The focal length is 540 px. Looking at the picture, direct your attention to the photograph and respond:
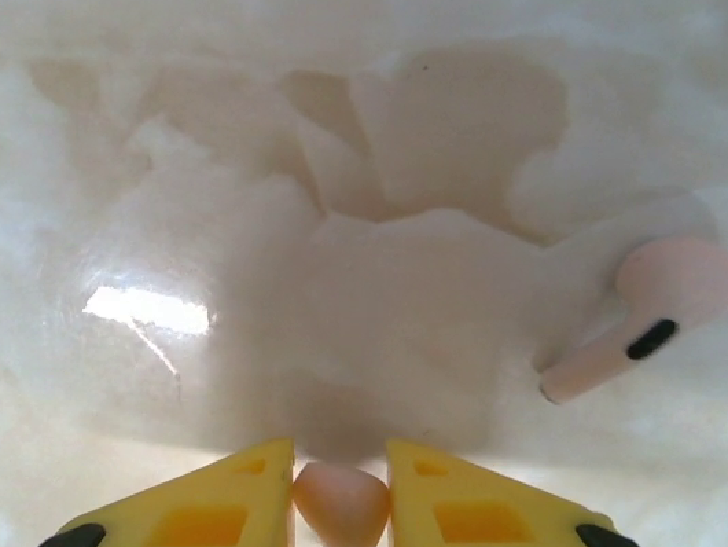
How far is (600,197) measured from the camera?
8.1 centimetres

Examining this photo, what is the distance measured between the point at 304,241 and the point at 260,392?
1.14 inches

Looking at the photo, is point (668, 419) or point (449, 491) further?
point (668, 419)

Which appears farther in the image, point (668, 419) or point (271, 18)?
point (668, 419)

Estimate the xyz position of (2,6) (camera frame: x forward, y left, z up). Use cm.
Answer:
(7.0, 4.9, 3.6)

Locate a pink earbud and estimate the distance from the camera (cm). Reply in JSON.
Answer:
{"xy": [339, 502], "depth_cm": 8.7}

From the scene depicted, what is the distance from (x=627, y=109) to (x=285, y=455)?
0.234 ft

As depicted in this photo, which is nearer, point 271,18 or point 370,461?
point 271,18

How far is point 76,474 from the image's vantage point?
0.100 metres

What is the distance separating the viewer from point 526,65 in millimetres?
74

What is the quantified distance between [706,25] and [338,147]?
0.170ft

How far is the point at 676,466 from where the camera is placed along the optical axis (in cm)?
10.1

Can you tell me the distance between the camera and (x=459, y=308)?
0.088 meters

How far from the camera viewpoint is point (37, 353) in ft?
0.296

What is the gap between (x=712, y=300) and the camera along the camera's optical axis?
7.7 centimetres

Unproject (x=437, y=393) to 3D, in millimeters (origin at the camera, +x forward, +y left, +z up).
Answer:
(94, -13, -21)

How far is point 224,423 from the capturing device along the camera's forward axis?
0.315ft

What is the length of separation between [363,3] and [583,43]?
0.030 m
